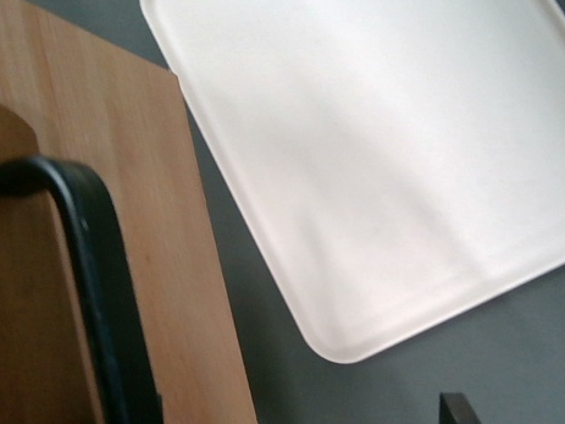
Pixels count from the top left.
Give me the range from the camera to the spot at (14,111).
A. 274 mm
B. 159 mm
B.
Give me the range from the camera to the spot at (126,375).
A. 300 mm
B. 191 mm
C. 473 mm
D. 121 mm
D.
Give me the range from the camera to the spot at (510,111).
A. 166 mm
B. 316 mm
B.
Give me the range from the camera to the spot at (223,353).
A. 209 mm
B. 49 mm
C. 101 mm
A.
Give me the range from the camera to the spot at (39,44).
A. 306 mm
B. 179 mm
B.
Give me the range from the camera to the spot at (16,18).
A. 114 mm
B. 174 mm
B.
